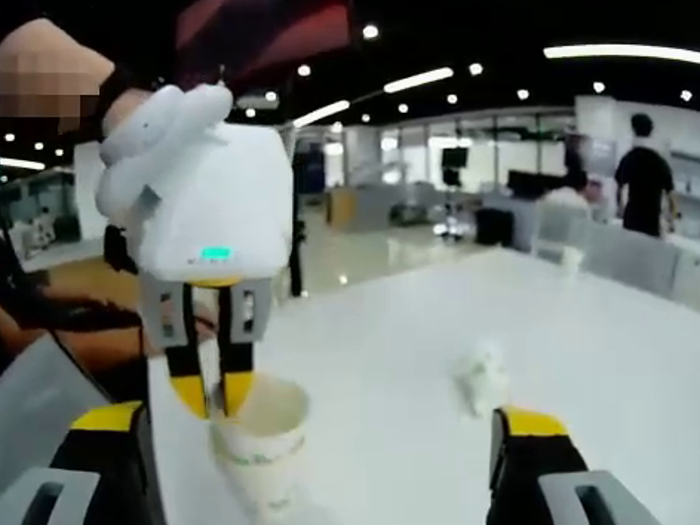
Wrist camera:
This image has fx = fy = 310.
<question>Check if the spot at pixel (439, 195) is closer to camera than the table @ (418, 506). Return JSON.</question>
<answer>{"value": false}</answer>
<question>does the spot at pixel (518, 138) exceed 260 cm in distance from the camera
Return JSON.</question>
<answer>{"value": true}</answer>
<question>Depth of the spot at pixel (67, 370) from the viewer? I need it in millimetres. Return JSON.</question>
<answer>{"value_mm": 215}</answer>
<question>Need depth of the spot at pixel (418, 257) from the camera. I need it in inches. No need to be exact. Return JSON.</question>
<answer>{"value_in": 158}</answer>
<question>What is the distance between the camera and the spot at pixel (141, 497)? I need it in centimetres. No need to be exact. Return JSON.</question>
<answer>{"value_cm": 5}</answer>
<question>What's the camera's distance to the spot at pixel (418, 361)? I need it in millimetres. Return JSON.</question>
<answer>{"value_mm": 462}</answer>
